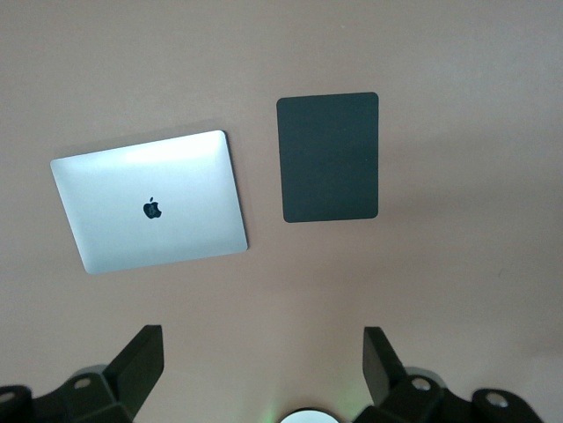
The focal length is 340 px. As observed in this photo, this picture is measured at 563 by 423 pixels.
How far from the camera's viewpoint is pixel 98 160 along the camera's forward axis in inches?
22.55

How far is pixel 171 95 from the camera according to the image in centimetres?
55.2

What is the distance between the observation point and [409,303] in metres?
0.64

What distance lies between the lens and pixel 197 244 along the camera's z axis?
0.61 metres

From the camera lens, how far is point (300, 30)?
1.722 ft

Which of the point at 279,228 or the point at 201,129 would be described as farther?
the point at 279,228

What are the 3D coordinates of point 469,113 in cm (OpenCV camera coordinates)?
(30.1, -16.6, 55.1)

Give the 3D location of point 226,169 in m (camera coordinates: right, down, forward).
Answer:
(-0.096, -0.076, 0.570)

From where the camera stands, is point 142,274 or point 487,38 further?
point 142,274

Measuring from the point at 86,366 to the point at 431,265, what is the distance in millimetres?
702

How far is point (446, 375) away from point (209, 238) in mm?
540

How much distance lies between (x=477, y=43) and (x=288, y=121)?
0.32 metres

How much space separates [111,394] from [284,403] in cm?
68.5

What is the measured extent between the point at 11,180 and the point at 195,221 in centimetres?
32.9

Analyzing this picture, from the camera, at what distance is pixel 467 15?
0.52 metres

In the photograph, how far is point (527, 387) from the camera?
0.68 metres

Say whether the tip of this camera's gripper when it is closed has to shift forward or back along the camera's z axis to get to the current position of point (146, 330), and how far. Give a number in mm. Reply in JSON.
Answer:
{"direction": "back", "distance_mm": 21}

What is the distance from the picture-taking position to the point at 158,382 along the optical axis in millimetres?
689

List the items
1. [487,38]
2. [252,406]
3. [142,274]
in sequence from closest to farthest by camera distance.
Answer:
[487,38]
[142,274]
[252,406]

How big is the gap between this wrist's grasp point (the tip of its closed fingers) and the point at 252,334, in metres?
0.52

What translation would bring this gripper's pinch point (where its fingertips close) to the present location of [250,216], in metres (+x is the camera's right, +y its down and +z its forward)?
(-0.049, -0.060, 0.435)

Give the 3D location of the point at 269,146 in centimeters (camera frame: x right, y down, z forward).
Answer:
(-2.4, -11.4, 56.9)

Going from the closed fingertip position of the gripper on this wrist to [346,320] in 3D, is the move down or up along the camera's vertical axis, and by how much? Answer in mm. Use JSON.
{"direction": "down", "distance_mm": 137}

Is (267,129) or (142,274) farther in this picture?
(142,274)

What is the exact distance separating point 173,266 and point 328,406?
427 mm

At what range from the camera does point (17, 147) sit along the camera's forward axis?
57.6 centimetres

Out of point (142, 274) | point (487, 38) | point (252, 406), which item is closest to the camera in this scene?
point (487, 38)
